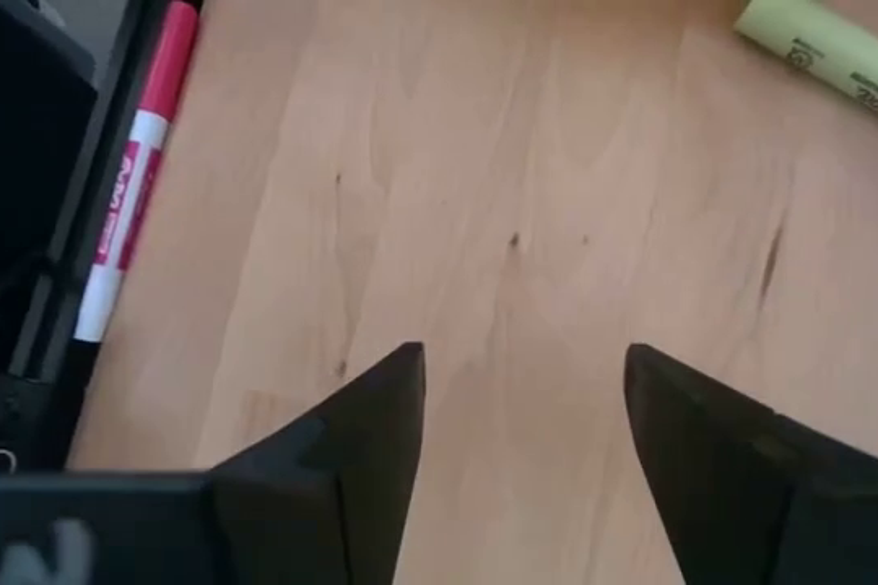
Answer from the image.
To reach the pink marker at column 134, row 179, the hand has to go left.
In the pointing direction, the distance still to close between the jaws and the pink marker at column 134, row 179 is 10.6cm.
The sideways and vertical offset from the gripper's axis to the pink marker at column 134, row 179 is 14.0cm to the left and 2.6cm up.
